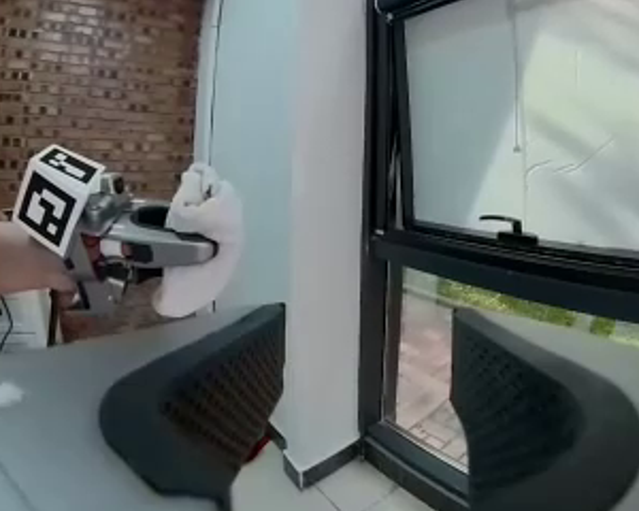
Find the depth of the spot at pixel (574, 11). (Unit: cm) 32.6 centimetres
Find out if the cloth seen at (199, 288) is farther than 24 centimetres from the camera yes
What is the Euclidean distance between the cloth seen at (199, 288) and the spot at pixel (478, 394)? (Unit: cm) 28.9 centimetres
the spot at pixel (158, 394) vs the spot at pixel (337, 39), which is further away the spot at pixel (337, 39)
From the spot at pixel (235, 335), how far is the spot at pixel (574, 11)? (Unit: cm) 64.3 centimetres
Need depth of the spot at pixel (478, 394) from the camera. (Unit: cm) 8.5 centimetres
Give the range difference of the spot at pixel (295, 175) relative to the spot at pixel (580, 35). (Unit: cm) 39.8 centimetres
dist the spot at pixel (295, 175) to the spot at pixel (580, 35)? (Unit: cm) 65.4 centimetres
